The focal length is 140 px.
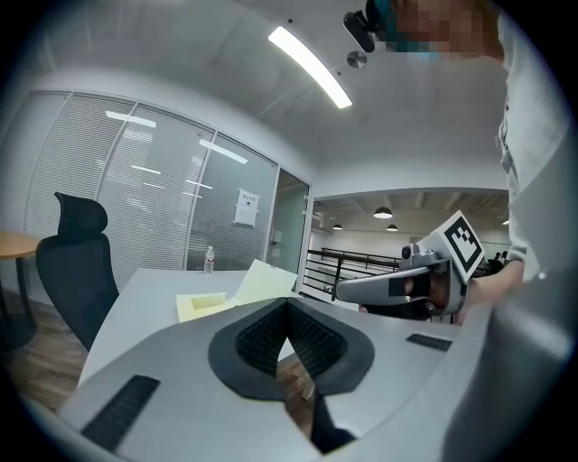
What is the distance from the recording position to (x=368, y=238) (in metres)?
4.954

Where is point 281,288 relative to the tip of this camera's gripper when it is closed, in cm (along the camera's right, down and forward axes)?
(-3.0, 17.0, 40.6)

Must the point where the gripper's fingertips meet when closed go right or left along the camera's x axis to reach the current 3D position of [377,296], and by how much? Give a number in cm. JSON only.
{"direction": "right", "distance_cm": 8.4}

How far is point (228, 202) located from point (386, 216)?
364.1cm

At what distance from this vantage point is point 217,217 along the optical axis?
151.0cm

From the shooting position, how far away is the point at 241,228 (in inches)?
68.64

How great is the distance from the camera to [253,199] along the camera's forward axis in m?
1.835

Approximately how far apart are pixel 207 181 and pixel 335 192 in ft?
7.253

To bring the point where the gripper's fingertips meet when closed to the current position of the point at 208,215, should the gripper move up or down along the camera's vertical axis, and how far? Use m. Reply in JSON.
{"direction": "up", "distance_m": 0.247}

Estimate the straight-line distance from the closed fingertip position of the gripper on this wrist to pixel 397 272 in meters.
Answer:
0.104

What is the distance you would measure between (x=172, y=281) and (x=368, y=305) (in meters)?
1.002

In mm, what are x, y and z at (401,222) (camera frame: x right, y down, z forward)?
(4492, -379, 4419)

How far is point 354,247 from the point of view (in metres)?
5.242

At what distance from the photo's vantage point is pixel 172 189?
114.3 centimetres

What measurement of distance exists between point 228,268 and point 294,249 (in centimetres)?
131.3

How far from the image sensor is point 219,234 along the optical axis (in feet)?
5.044

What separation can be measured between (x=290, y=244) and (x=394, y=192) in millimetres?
2042

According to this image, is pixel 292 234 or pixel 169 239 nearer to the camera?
pixel 169 239

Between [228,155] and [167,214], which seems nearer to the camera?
[167,214]

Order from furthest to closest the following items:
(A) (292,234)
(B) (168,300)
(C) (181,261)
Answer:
(A) (292,234), (C) (181,261), (B) (168,300)

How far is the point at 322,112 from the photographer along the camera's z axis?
2.031 meters

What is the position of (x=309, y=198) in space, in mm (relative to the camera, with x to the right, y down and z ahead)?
(457, -677, 2711)

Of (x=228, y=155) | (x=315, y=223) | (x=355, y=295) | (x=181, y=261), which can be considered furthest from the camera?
(x=315, y=223)

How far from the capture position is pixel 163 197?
42.69 inches

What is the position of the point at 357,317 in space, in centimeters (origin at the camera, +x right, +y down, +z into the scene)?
(3.7, 4.5, 6.1)

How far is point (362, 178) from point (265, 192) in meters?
1.744

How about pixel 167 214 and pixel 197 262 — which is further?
pixel 197 262
